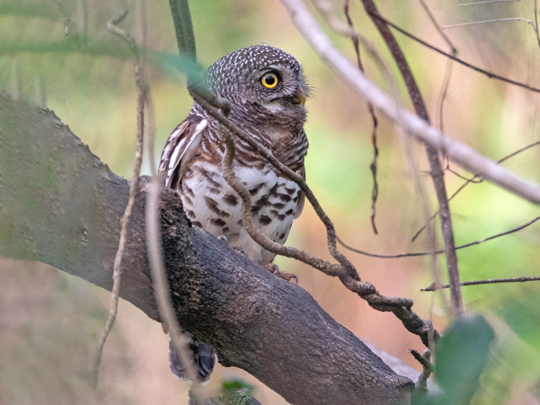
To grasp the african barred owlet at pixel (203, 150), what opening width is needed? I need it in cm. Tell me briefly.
7.6cm or so.
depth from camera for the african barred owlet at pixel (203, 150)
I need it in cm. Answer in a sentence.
I'd estimate 40.1cm.
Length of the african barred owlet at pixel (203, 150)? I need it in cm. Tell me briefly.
Looks like 18.5cm.
